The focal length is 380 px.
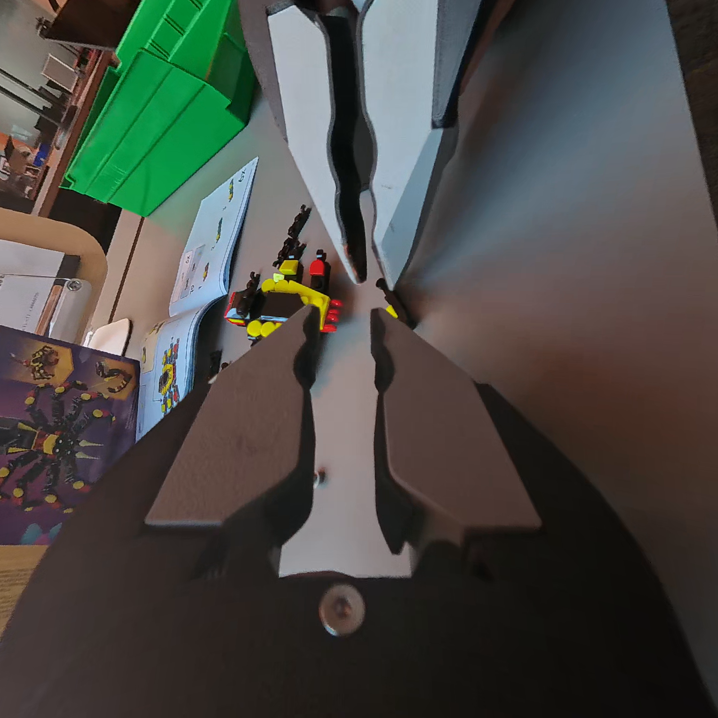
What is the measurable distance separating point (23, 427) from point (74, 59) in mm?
6941

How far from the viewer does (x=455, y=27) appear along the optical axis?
10.2 centimetres

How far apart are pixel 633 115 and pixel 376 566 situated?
0.180 meters

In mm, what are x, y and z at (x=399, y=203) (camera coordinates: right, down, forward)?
(14, -56, 135)

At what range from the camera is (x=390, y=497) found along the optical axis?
0.238ft

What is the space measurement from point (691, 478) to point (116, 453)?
357 mm

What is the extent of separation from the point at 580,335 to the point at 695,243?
0.037 metres

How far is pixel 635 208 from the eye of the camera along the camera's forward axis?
0.389 ft

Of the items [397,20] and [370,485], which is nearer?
[397,20]

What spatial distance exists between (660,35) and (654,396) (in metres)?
0.122

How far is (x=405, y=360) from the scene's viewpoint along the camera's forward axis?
0.339ft

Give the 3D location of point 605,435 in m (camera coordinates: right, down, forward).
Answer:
(0.068, 0.021, 0.109)

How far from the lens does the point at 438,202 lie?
17.2 cm

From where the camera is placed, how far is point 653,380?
0.344ft

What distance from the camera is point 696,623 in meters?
0.089

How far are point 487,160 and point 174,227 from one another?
392 millimetres

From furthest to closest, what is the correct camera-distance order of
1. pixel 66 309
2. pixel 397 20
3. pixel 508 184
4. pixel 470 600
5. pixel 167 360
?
pixel 66 309
pixel 167 360
pixel 508 184
pixel 397 20
pixel 470 600

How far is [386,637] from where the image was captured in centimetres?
4.9

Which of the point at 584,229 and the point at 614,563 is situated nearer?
the point at 614,563

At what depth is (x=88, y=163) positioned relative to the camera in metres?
0.421

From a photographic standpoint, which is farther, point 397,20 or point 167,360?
point 167,360

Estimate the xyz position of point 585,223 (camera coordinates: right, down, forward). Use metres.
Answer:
(0.075, -0.045, 0.127)

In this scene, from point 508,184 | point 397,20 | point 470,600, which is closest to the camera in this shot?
point 470,600
